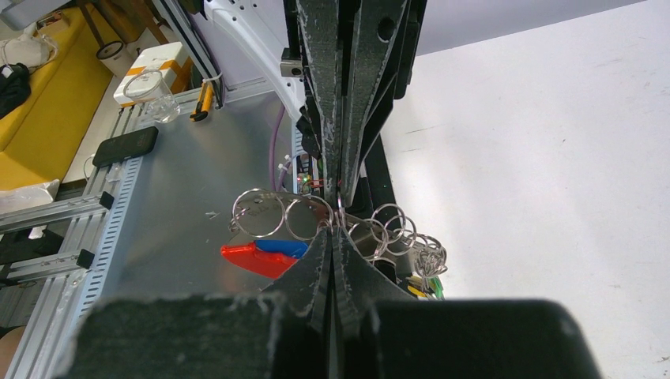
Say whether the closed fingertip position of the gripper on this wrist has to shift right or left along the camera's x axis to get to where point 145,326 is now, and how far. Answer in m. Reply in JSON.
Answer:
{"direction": "left", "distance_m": 0.016}

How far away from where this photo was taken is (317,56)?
0.495ft

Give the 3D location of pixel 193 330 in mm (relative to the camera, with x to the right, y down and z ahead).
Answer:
(-13, 13, 31)

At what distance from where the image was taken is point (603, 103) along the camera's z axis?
54.1 centimetres

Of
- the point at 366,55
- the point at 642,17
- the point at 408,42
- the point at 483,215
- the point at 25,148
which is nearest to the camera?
the point at 366,55

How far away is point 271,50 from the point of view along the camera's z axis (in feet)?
1.48

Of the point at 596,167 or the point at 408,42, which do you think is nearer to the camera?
the point at 408,42

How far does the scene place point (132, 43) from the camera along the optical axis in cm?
268.9

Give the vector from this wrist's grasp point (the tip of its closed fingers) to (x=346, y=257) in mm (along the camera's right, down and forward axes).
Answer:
(5, 2, -45)

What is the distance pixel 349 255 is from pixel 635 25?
2.660 feet

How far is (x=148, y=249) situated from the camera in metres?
0.58

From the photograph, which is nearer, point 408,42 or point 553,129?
point 408,42

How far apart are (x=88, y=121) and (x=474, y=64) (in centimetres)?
254.4

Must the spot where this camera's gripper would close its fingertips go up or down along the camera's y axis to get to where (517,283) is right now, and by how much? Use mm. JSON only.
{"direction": "down", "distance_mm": 96}

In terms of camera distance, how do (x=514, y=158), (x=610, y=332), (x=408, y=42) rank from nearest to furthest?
(x=408, y=42)
(x=610, y=332)
(x=514, y=158)

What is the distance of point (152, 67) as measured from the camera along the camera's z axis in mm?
1218

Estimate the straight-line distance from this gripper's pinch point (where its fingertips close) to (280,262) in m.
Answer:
0.05

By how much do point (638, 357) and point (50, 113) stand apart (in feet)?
8.86

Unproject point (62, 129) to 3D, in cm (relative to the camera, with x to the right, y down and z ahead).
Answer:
(-168.8, -38.7, 208.4)

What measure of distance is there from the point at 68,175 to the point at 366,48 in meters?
2.54

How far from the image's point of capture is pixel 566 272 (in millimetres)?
415

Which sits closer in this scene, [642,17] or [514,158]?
[514,158]

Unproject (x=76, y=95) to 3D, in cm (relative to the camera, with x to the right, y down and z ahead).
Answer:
(-170.0, -63.4, 221.4)

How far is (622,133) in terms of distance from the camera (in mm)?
503

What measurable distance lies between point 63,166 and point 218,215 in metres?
2.09

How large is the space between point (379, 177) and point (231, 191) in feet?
0.87

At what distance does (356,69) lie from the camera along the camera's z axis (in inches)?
5.91
